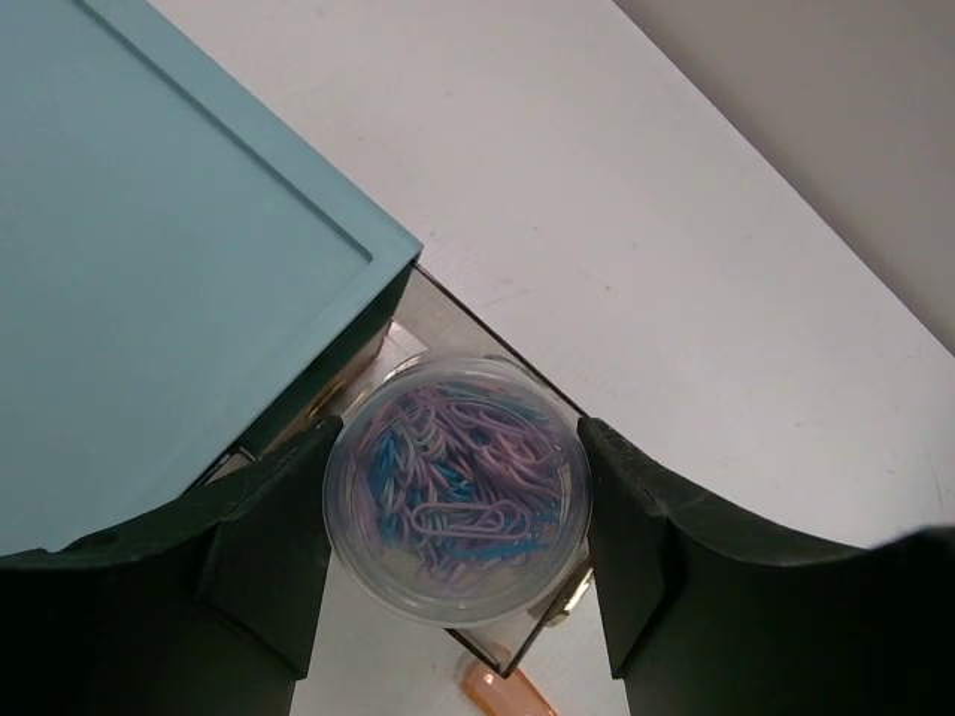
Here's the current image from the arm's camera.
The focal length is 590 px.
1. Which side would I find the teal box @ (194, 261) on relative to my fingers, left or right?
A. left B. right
A
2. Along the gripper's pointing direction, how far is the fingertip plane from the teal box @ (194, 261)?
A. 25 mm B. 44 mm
B
